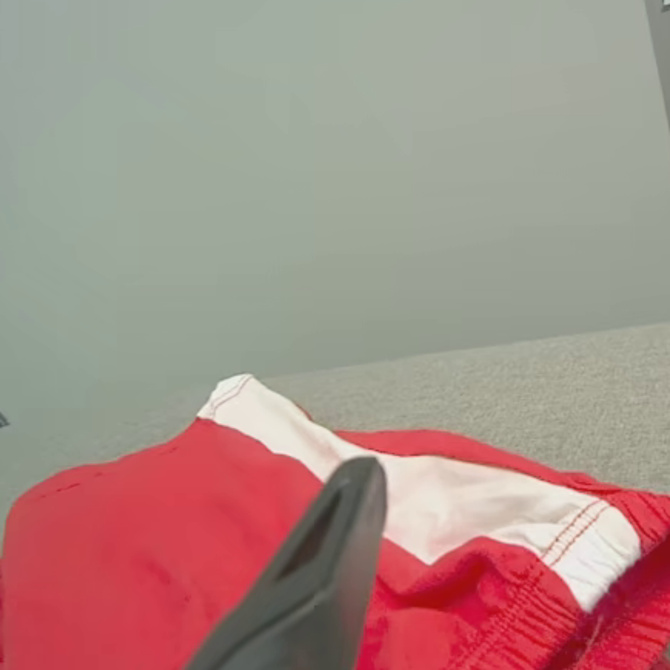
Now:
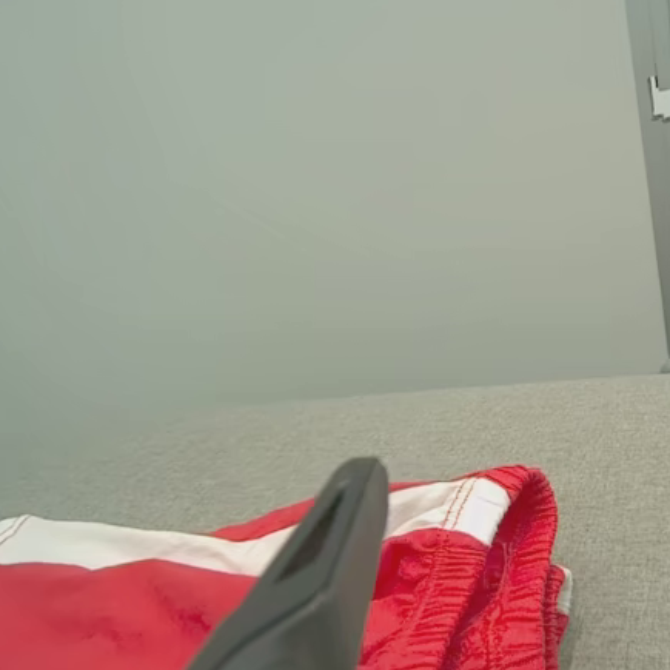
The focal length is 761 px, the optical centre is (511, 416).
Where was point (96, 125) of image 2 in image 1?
[52, 82]
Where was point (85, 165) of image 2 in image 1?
[48, 128]
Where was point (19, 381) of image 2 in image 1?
[24, 362]
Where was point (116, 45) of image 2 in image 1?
out of view
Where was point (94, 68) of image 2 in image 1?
[39, 18]
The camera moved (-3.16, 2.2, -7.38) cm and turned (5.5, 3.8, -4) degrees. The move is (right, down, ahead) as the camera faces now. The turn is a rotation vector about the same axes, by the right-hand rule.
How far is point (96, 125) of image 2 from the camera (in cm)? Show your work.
Same point in image 1: (52, 82)
Lens distortion: too large to triangulate
Estimated depth ~ 79.5 cm
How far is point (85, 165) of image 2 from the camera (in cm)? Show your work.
Same point in image 1: (48, 128)
Lens distortion: too large to triangulate
Estimated depth ~ 82.3 cm
